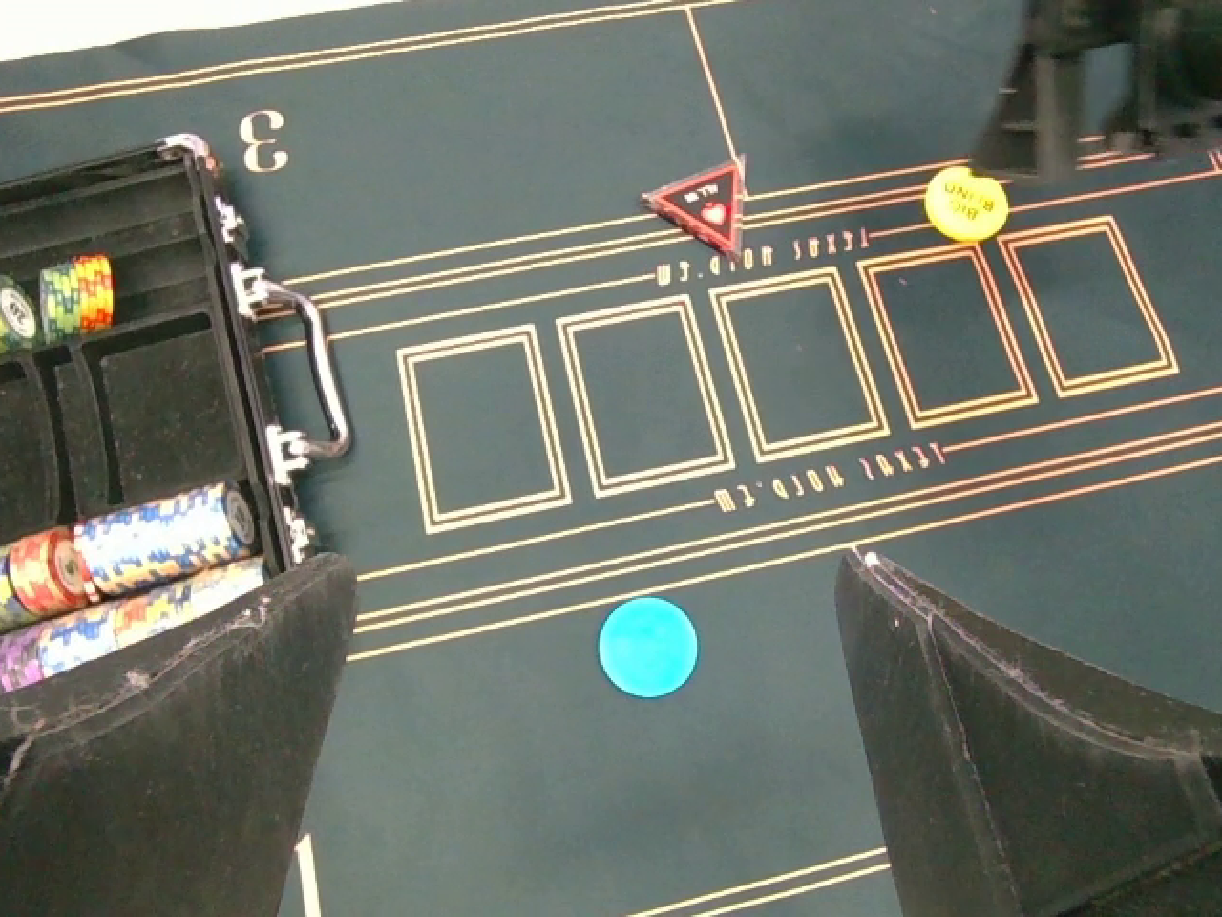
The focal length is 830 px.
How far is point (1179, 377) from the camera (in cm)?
48.5
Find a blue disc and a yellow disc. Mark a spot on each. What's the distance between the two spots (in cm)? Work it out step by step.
Blue disc: pixel (646, 639), depth: about 42.9 cm
Yellow disc: pixel (967, 201), depth: about 50.7 cm
Gap in the image plane: about 32.1 cm
Depth gap = 50.7 - 42.9 = 7.8 cm
Total distance = sqrt(gap in the image plane^2 + depth gap^2) = sqrt(32.1^2 + 7.8^2) = 33.0 cm
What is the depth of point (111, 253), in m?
0.460
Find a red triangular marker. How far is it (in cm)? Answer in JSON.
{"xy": [695, 201], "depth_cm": 49.6}
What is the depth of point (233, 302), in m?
0.431
